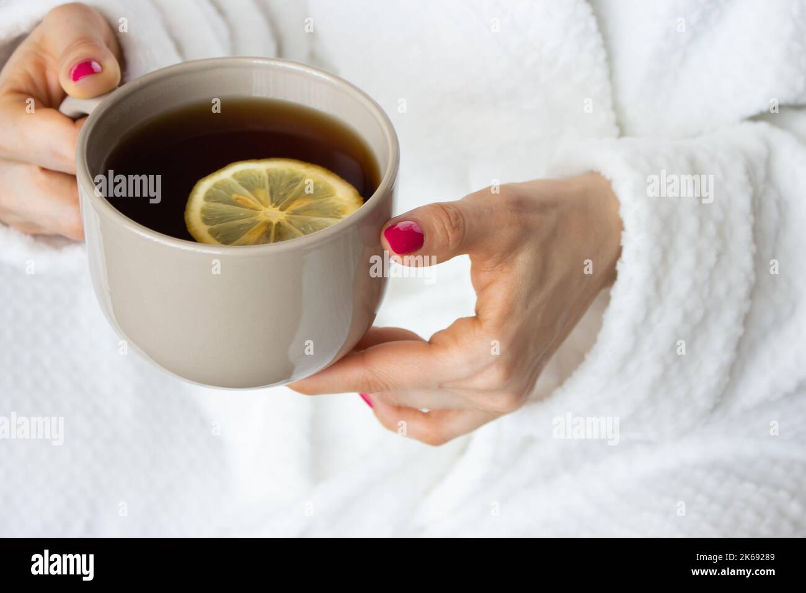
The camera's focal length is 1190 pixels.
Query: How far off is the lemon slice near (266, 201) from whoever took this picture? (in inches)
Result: The lemon slice near (266, 201) sits about 15.7 inches away.
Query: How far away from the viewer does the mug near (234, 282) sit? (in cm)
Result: Somewhere near 35.2 centimetres.
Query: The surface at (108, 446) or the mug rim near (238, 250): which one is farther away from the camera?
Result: Farther: the surface at (108, 446)
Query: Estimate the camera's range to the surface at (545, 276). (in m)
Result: 0.451 metres.
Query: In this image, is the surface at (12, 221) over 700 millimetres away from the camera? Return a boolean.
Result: false
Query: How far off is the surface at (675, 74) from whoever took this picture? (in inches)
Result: Estimated at 20.8 inches.
